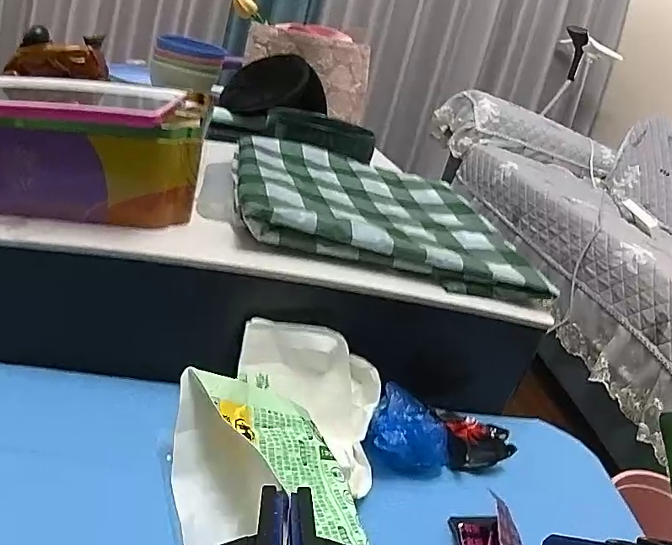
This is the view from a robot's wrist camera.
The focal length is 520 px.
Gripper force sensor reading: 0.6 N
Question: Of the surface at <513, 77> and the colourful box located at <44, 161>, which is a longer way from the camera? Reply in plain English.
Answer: Of the surface at <513, 77> and the colourful box located at <44, 161>, the more distant from the viewpoint is the surface at <513, 77>.

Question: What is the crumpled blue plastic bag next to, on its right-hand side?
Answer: The blue bag is next to a crumpled black and red item.

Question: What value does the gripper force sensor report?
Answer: 0.6 N

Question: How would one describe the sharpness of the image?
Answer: Somewhat soft and slightly blurred

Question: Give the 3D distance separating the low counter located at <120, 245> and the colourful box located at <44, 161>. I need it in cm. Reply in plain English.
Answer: The actual distance between the low counter located at <120, 245> and the colourful box located at <44, 161> is close to 8.4 cm.

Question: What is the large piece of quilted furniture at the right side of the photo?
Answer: A grey sofa

